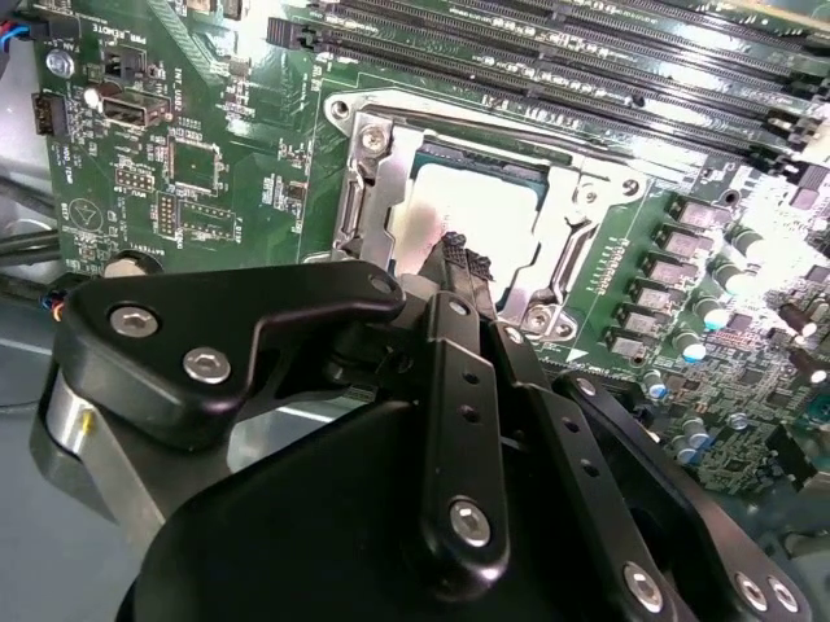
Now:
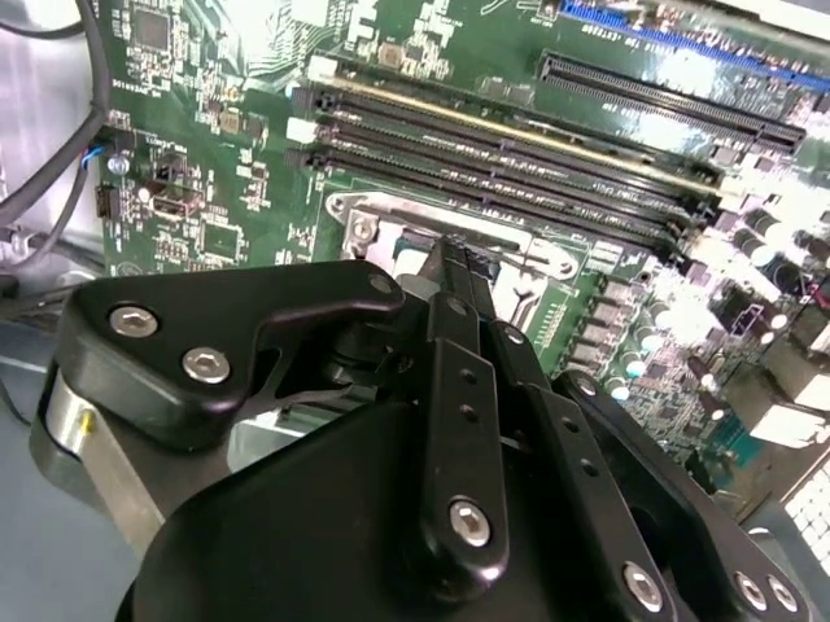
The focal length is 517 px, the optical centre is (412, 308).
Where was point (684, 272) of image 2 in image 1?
[795, 180]
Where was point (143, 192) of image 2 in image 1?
[90, 93]
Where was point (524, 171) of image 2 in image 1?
[582, 53]
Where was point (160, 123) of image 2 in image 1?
[109, 3]
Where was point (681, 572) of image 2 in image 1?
on the gripper
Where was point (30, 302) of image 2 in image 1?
out of view
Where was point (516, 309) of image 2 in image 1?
[567, 244]
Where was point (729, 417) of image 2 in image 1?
[826, 382]
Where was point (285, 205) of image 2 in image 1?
[274, 113]
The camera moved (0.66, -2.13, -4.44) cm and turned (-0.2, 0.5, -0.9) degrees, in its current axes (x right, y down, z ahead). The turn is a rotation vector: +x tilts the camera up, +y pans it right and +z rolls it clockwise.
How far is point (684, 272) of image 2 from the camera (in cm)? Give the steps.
Same point in image 1: (795, 180)
Lens distortion: small
Without the rotation = (795, 180) rotated by (0.2, -0.5, 0.9) degrees = (790, 185)
Parallax in x = 790 - 684 = 106 px
Pixels from centre = 790 - 412 = 378 px
Depth = (focal length × move right - pixels from centre × move ahead) / parallax = (517 × 0.66 - 378 × (-4.44)) / 106 = (341.22 - (-1678.32)) / 106 = 2019.54 / 106 = 19.1 cm
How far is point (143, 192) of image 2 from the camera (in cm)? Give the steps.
Same point in image 1: (90, 93)
Lens distortion: small
Without the rotation = (90, 93) rotated by (0.2, -0.5, 0.9) degrees = (87, 85)
Parallax in y = 85 - 192 = -107 px
Pixels from centre = 85 - 308 = -223 px
Depth = (focal length × move down - pixels from centre × move ahead) / parallax = (517 × (-2.13) - (-223) × (-4.44)) / (-107) = (-1101.21 - 990.12) / (-107) = -2091.33 / (-107) = 19.5 cm
